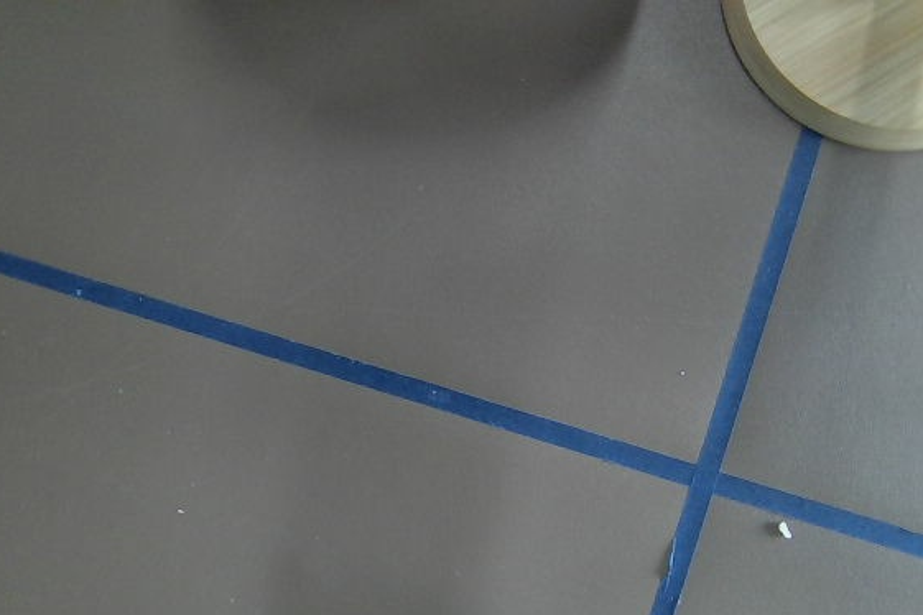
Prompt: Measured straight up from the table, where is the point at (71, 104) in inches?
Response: 0.0 inches

